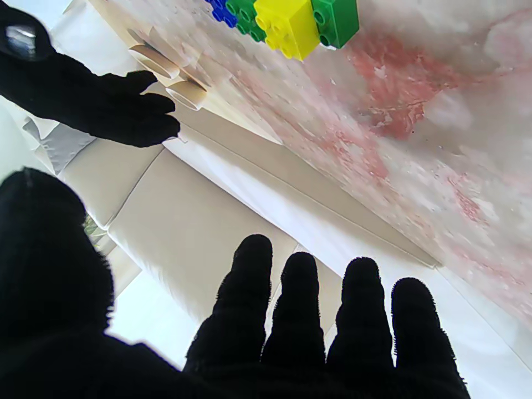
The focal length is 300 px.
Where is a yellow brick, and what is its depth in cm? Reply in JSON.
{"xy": [285, 15], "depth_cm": 16.6}
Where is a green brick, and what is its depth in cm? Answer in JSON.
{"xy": [327, 15], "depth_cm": 17.5}
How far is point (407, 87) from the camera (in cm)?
20.8
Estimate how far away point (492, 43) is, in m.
0.140
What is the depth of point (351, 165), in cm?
40.8
